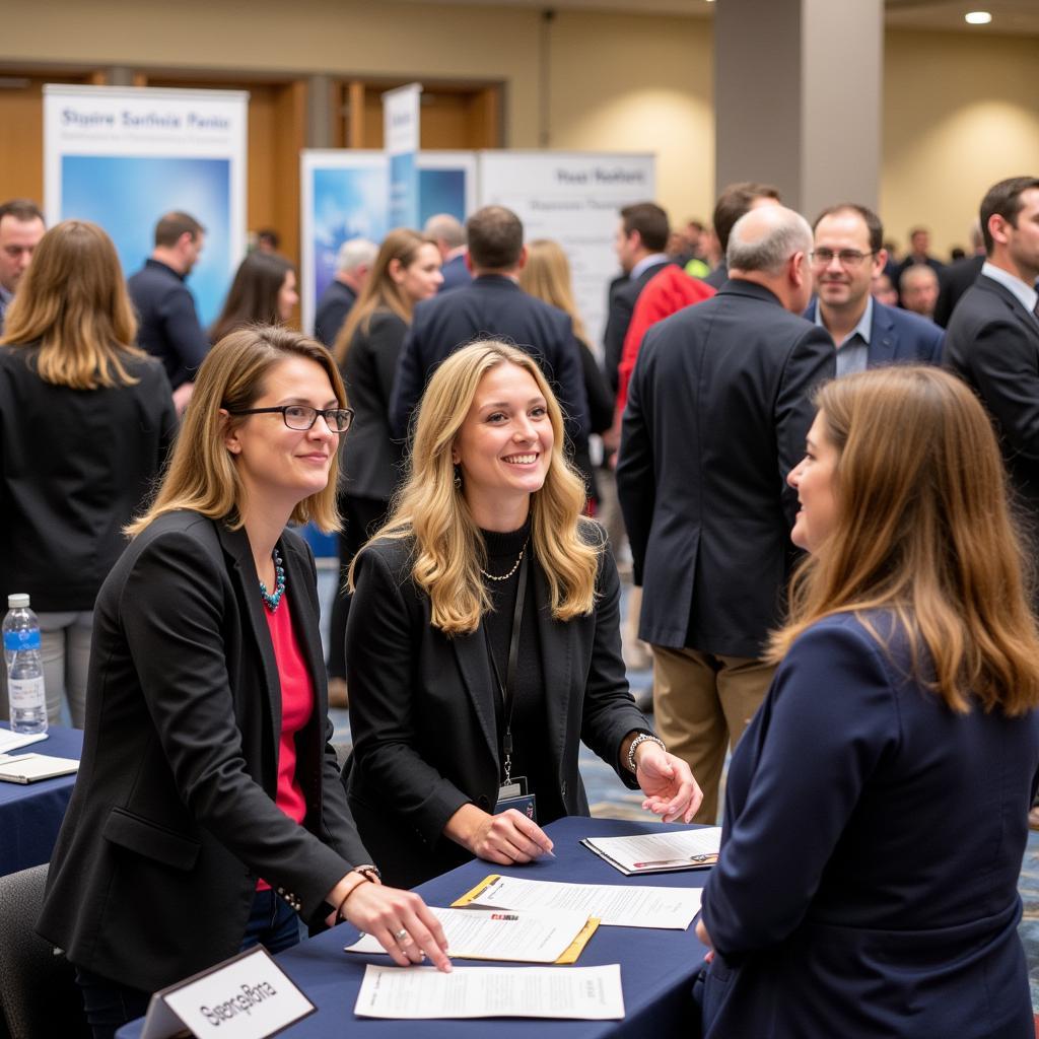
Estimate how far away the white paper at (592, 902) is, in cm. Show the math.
Edge pixels: (463, 894), (699, 912)
Physical size ≈ 30.9 cm
Apparent size = √((699 - 463)² + (912 - 894)²) = 237 px
Focal length ≈ 1500 px
Depth = focal length · physical size / apparent size = 1500 · 30.9 / 237 = 195.6 cm
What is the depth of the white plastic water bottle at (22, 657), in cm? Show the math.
Edge pixels: (17, 594), (30, 735)
Physical size ≈ 28.1 cm
Apparent size = √((30 - 17)² + (735 - 594)²) = 142 px
Depth = focal length · physical size / apparent size = 1500 · 28.1 / 142 = 296.8 cm
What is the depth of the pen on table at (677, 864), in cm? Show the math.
Edge pixels: (635, 867), (717, 858)
Physical size ≈ 11.8 cm
Apparent size = √((717 - 635)² + (867 - 858)²) = 82 px
Depth = focal length · physical size / apparent size = 1500 · 11.8 / 82 = 215.9 cm
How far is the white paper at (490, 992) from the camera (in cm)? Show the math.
Edge pixels: (357, 995), (623, 992)
Physical size ≈ 29.6 cm
Apparent size = √((623 - 357)² + (995 - 992)²) = 266 px
Depth = focal length · physical size / apparent size = 1500 · 29.6 / 266 = 166.9 cm
